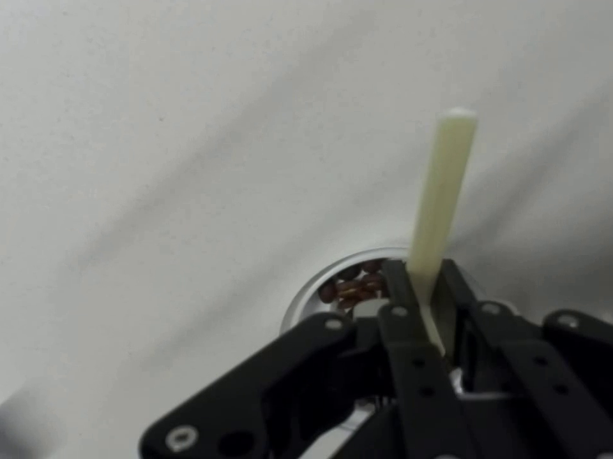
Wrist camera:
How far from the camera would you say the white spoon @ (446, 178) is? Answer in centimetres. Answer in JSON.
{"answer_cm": 14.1}
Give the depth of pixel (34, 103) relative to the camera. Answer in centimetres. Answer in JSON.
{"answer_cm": 18.2}
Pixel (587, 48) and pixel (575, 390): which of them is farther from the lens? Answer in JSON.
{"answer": "pixel (587, 48)"}
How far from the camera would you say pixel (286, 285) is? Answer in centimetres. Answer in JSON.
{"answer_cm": 20.9}
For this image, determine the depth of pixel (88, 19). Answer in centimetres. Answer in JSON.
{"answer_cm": 17.1}
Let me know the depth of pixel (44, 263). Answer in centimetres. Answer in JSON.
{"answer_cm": 20.7}
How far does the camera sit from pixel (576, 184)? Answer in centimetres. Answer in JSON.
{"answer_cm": 18.8}
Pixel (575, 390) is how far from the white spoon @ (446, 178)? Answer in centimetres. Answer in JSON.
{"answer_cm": 7.2}
